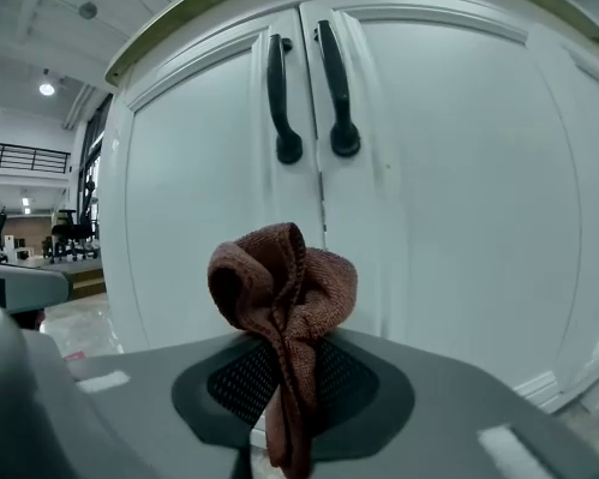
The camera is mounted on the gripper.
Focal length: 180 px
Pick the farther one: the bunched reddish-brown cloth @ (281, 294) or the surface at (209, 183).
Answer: The surface at (209, 183) lies farther out.
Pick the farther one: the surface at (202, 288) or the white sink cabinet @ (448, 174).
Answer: The surface at (202, 288) lies farther out.
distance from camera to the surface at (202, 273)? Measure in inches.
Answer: The depth is 5.9in.
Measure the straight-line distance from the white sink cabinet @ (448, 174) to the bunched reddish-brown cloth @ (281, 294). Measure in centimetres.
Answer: It comes to 12.6cm.
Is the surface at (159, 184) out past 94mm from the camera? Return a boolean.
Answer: true
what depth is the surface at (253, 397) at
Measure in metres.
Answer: Close to 0.072m.
